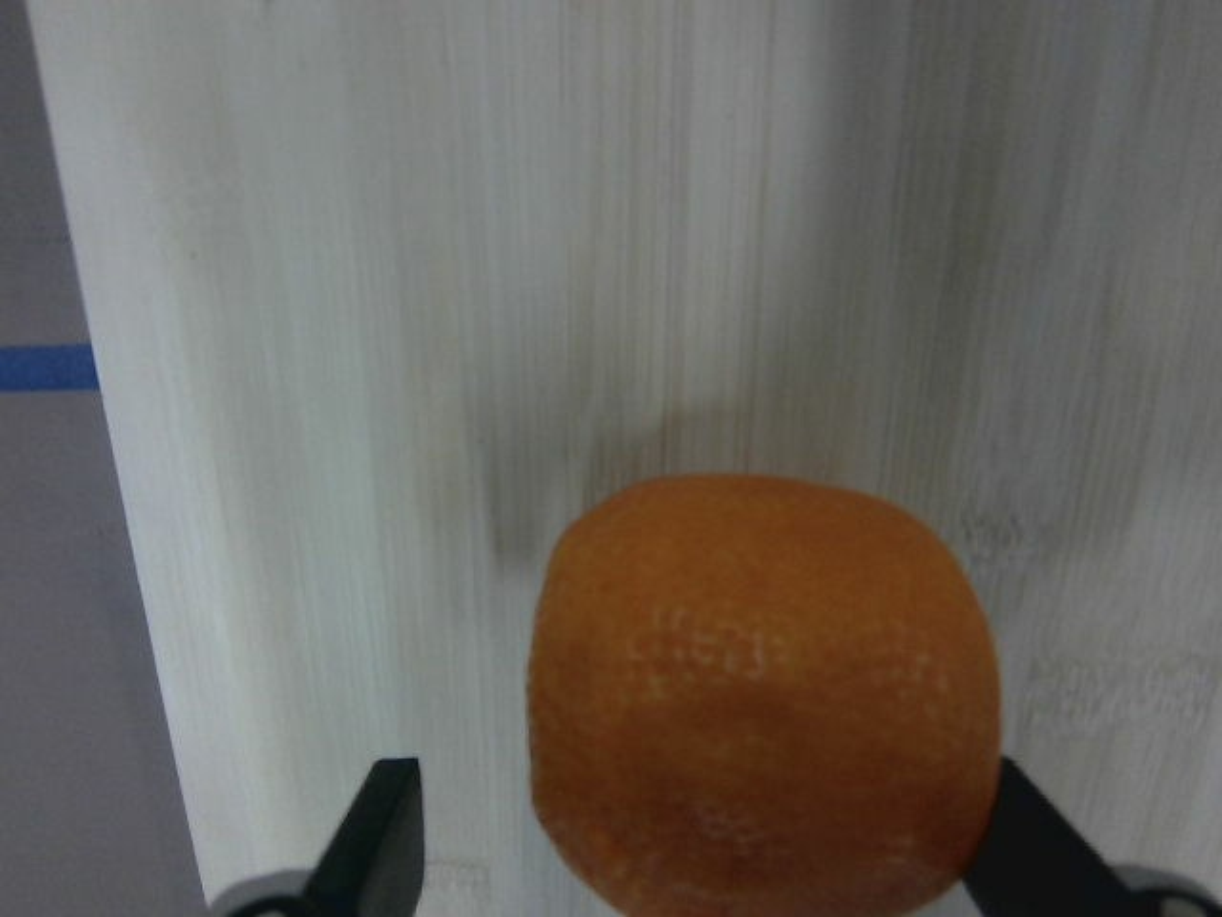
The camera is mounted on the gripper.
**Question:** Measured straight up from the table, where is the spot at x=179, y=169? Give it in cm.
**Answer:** 0.0

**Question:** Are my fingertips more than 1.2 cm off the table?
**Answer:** yes

